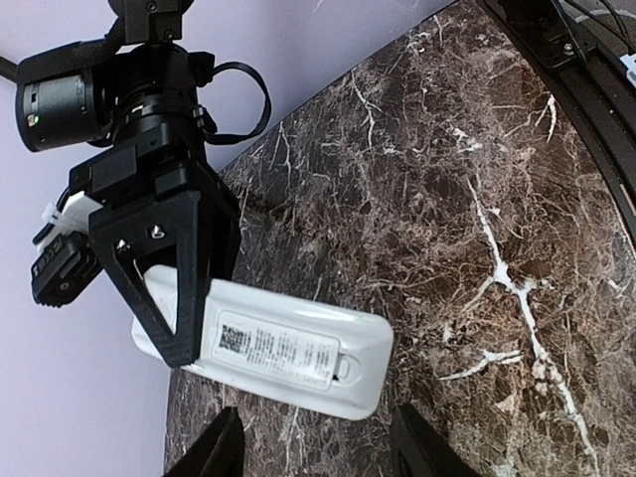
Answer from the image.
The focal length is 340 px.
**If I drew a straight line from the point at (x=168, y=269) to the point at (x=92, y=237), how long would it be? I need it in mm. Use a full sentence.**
The distance of the point at (x=168, y=269) from the point at (x=92, y=237) is about 43 millimetres.

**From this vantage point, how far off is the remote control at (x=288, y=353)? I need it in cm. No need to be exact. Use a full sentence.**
The distance from the camera to the remote control at (x=288, y=353) is 14 centimetres.

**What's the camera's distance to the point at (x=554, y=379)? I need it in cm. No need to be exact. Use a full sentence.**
The estimated depth of the point at (x=554, y=379) from the camera is 19 centimetres.

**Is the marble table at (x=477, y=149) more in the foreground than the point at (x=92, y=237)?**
No.

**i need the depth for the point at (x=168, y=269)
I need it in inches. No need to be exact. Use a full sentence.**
Looking through the camera, the point at (x=168, y=269) is about 6 inches away.

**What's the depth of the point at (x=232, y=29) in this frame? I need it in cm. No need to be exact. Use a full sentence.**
In camera coordinates, the point at (x=232, y=29) has a depth of 54 centimetres.

